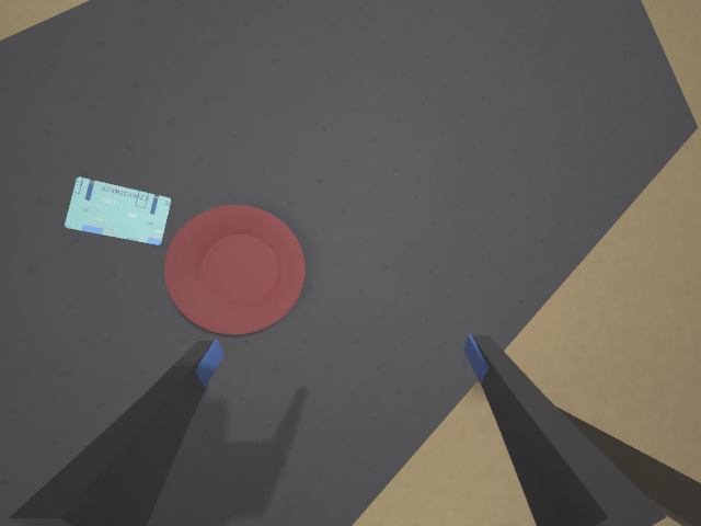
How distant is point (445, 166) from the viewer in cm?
36.3

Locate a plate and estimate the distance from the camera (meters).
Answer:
(234, 270), 0.286 meters

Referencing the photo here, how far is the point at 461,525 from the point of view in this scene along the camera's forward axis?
3.856 feet

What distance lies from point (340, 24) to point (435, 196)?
261mm

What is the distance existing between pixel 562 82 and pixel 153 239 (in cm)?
67.0

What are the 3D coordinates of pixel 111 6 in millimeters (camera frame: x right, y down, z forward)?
(-255, -273, 258)

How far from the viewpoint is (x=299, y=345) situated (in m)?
0.309

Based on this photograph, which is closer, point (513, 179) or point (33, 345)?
point (33, 345)

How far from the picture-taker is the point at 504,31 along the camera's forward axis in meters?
0.391

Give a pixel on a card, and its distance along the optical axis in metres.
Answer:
(117,212), 0.259 metres

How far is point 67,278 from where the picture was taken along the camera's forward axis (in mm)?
249

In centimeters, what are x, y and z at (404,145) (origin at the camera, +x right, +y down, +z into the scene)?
(7.7, -16.8, 34.6)

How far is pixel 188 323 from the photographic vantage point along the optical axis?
0.909 ft

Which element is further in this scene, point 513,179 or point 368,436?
point 513,179

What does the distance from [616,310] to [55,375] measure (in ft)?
7.365

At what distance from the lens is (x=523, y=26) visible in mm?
400

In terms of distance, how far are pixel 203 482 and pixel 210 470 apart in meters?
0.015

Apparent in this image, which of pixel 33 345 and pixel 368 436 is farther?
pixel 368 436

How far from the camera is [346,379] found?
32.4 cm
